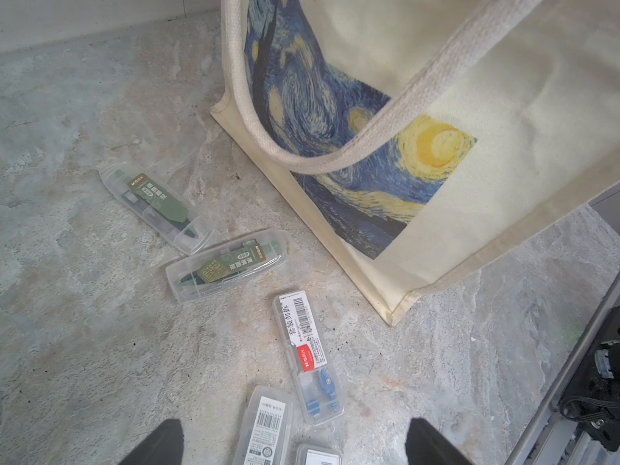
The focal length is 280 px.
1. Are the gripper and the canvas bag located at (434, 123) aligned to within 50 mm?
No.
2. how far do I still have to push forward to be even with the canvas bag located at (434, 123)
4.6 in.
